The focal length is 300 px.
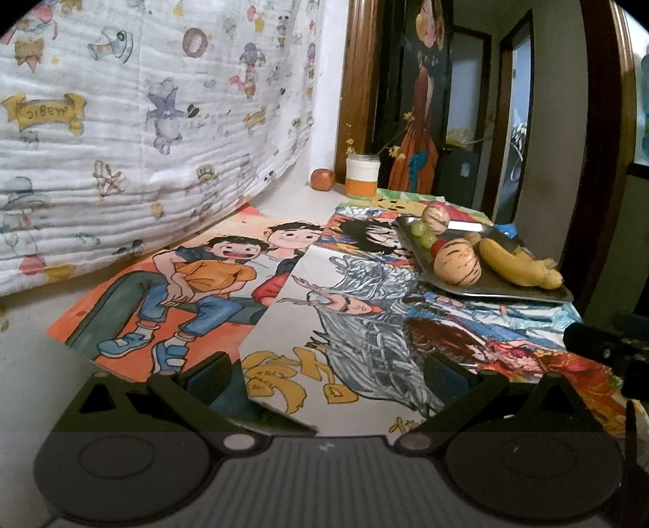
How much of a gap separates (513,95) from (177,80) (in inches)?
108.64

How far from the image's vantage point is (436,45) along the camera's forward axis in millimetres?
1089

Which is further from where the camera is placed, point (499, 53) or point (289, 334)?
point (499, 53)

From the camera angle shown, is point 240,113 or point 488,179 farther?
point 488,179

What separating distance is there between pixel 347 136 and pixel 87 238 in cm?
72.2

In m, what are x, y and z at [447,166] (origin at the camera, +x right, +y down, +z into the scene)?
(0.834, -0.793, 1.863)

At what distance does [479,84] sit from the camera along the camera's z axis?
199.6 cm

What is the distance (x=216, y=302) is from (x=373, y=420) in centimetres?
15.9

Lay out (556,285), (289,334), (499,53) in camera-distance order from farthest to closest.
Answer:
1. (499,53)
2. (556,285)
3. (289,334)

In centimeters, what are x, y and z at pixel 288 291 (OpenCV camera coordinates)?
(-3.4, 0.9, 25.9)

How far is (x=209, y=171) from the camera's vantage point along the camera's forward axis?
12.10 inches

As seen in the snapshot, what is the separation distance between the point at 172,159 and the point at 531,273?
40.8 centimetres

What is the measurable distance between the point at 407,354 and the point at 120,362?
0.610ft

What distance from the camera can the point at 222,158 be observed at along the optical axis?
328 millimetres

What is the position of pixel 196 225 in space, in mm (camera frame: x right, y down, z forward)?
(-154, -65, 326)

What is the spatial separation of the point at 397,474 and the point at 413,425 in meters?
0.096

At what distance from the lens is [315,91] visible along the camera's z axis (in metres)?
0.705

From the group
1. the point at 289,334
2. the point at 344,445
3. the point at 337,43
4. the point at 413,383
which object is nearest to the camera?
the point at 344,445

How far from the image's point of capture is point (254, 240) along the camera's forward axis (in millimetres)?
382

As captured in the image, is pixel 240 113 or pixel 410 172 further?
pixel 410 172

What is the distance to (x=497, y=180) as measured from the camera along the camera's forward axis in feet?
7.223

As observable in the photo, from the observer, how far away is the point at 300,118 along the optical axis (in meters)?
0.532

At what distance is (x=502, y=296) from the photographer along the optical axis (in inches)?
10.73
